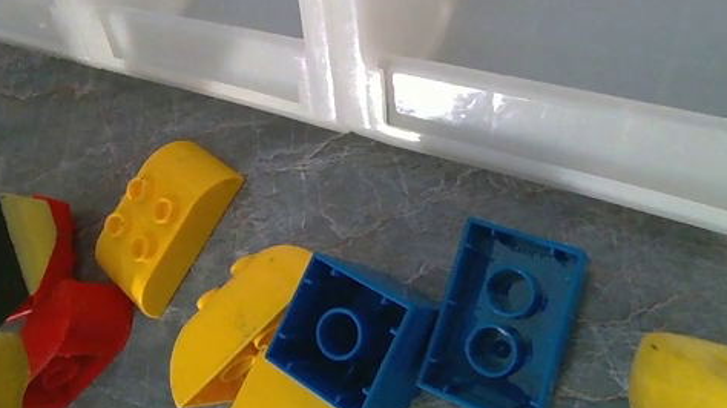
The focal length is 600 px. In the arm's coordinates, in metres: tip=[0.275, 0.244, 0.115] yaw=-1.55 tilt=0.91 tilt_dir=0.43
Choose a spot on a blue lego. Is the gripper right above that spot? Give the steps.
Blue lego: pixel (500, 335)
Going straight down, the gripper lands at: (466, 361)
Gap right in the picture: about 0.009 m
Gap up in the picture: about 0.007 m
Picture right, in the arm's axes = (cos(yaw), sin(yaw)) = (cos(-1.55), sin(-1.55)) = (0.021, -1.000)
Picture up, in the arm's axes = (-sin(yaw), cos(yaw)) = (1.000, 0.021)
Move = gap right * picture right + gap up * picture up = 0.009 * (0.021, -1.000) + 0.007 * (1.000, 0.021) = (0.007, -0.009) m
New position = tip + move = (0.275, 0.244) + (0.007, -0.009) = (0.282, 0.235) m
Distance to move = sqrt(0.007^2 + (-0.009)^2) = 0.011 m
Lined up (within 0.02 m)? 0.011 < 0.02, so yes
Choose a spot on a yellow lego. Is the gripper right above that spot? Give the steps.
Yellow lego: pixel (166, 215)
Going straight down, the gripper lands at: (466, 361)
Gap right in the picture: about -0.105 m
Gap up in the picture: about 0.050 m
Picture right, in the arm's axes = (cos(yaw), sin(yaw)) = (cos(-1.55), sin(-1.55)) = (0.021, -1.000)
Picture up, in the arm's axes = (-sin(yaw), cos(yaw)) = (1.000, 0.021)
Move = gap right * picture right + gap up * picture up = -0.105 * (0.021, -1.000) + 0.050 * (1.000, 0.021) = (0.048, 0.106) m
New position = tip + move = (0.275, 0.244) + (0.048, 0.106) = (0.323, 0.350) m
Distance to move = sqrt(0.048^2 + 0.106^2) = 0.116 m
Lined up (within 0.02 m)? 0.116 >= 0.02, so no
